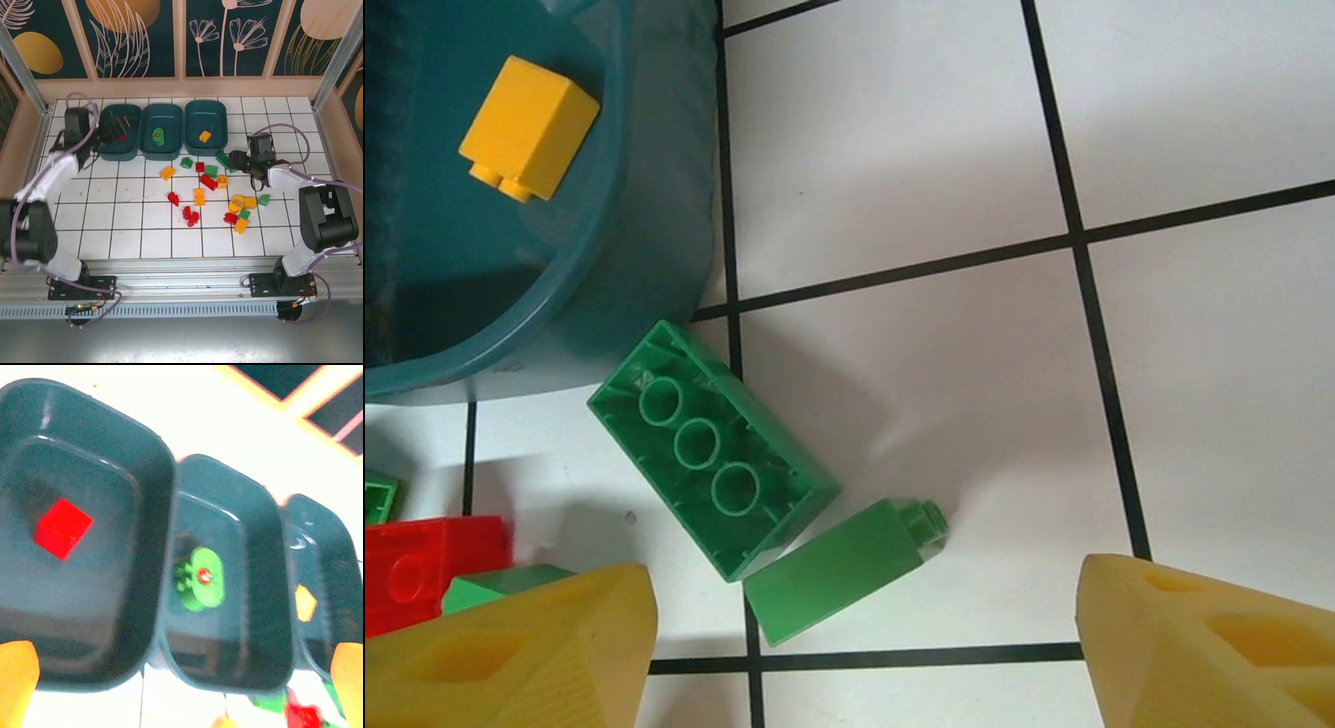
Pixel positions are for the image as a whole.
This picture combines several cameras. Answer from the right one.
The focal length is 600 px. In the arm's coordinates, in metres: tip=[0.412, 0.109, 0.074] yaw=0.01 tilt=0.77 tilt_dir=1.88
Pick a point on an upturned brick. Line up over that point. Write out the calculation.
Upturned brick: at (711, 450)
Going straight down, the gripper lands at: (906, 577)
Offset right in the image ≈ -0.056 m
Offset up in the image ≈ 0.032 m
Image right, in the arm's axes = (cos(yaw), sin(yaw)) = (cos(0.01), sin(0.01)) = (1.000, 0.010)
Image up, in the arm's axes = (-sin(yaw), cos(yaw)) = (-0.010, 1.000)
Move = offset right × image right + offset up × image up = -0.056 × (1.000, 0.010) + 0.032 × (-0.010, 1.000) = (-0.056, 0.031) m
Goal = tip + move = (0.412, 0.109) + (-0.056, 0.031) = (0.356, 0.140) m
Length of the move = √((-0.056)² + 0.031²) = 0.064 m
Lined up already (within 0.02 m)? 0.064 ≥ 0.02, so no
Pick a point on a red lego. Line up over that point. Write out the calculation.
Red lego: at (427, 560)
Going straight down, the gripper lands at: (906, 577)
Offset right in the image ≈ -0.139 m
Offset up in the image ≈ 0.004 m
Image right, in the arm's axes = (cos(yaw), sin(yaw)) = (cos(0.01), sin(0.01)) = (1.000, 0.010)
Image up, in the arm's axes = (-sin(yaw), cos(yaw)) = (-0.010, 1.000)
Move = offset right × image right + offset up × image up = -0.139 × (1.000, 0.010) + 0.004 × (-0.010, 1.000) = (-0.139, 0.003) m
Goal = tip + move = (0.412, 0.109) + (-0.139, 0.003) = (0.273, 0.112) m
Length of the move = √((-0.139)² + 0.003²) = 0.139 m
Lined up already (within 0.02 m)? 0.139 ≥ 0.02, so no
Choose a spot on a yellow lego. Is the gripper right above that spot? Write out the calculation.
Yellow lego: at (529, 126)
Going straight down, the gripper lands at: (906, 577)
Offset right in the image ≈ -0.122 m
Offset up in the image ≈ 0.140 m
Image right, in the arm's axes = (cos(yaw), sin(yaw)) = (cos(0.01), sin(0.01)) = (1.000, 0.010)
Image up, in the arm's axes = (-sin(yaw), cos(yaw)) = (-0.010, 1.000)
Move = offset right × image right + offset up × image up = -0.122 × (1.000, 0.010) + 0.140 × (-0.010, 1.000) = (-0.123, 0.139) m
Goal = tip + move = (0.412, 0.109) + (-0.123, 0.139) = (0.289, 0.248) m
Length of the move = √((-0.123)² + 0.139²) = 0.186 m
Lined up (within 0.02 m)? 0.186 ≥ 0.02, so no
